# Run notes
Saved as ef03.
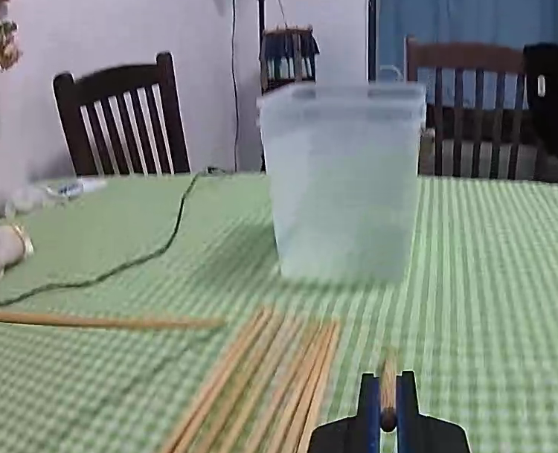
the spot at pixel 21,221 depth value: 735 millimetres
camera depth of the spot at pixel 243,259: 509 millimetres
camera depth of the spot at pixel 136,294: 465 millimetres
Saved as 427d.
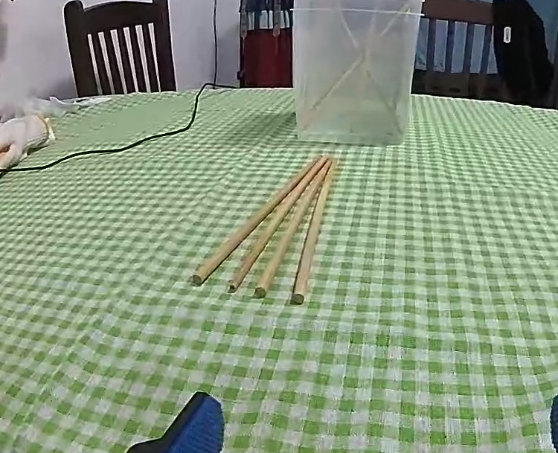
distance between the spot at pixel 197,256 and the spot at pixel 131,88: 994 millimetres
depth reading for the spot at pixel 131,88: 1156 millimetres
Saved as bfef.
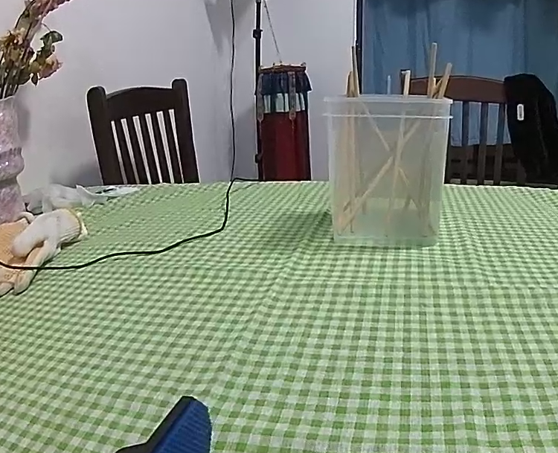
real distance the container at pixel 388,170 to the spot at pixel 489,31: 3015 millimetres
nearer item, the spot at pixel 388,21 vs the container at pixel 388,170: the container at pixel 388,170
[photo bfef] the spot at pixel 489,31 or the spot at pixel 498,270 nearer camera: the spot at pixel 498,270
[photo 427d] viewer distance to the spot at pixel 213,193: 403 millimetres
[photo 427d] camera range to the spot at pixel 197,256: 313 millimetres
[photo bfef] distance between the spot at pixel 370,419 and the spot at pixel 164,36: 1612 millimetres
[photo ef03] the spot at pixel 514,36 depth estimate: 2653 millimetres
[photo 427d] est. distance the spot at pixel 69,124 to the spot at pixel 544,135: 764 millimetres
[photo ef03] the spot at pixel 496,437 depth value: 241 millimetres
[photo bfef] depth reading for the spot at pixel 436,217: 519 millimetres
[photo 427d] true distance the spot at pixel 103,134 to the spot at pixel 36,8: 655 millimetres
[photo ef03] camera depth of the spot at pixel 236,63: 1889 millimetres
